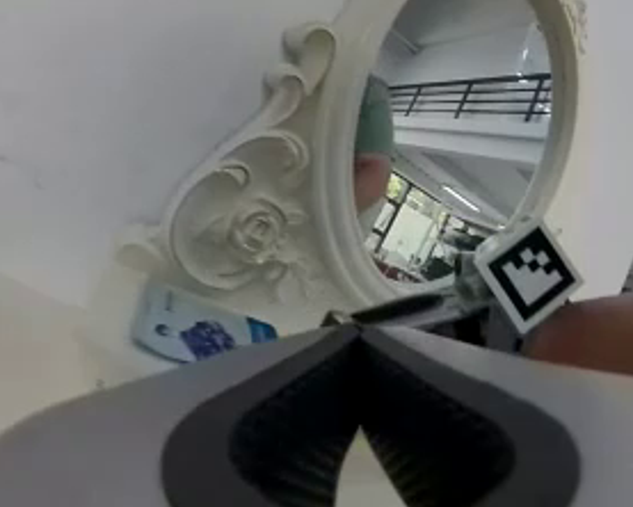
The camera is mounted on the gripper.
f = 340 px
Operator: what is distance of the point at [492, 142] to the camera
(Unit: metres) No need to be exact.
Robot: 0.56 m.
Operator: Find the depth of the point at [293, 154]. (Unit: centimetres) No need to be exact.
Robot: 36 cm.
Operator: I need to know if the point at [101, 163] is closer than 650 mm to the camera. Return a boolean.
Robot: True
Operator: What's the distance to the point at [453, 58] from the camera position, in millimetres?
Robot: 467 mm.
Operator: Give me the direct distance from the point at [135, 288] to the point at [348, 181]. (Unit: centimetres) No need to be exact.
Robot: 25 cm.
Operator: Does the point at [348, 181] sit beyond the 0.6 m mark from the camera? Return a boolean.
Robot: False
